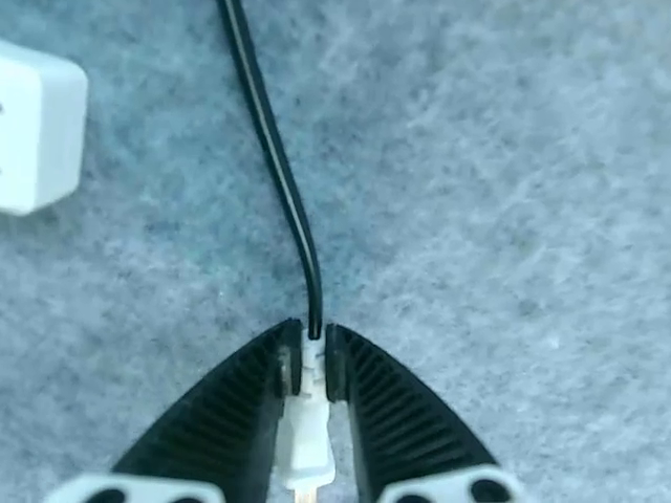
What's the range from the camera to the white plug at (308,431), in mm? 123
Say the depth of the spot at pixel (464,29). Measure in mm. 94
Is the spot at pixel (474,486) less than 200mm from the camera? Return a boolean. true
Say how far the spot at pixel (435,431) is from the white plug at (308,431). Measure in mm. 46
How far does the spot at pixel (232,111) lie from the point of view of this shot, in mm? 101
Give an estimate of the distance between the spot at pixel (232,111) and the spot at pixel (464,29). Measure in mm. 50
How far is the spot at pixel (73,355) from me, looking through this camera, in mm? 129
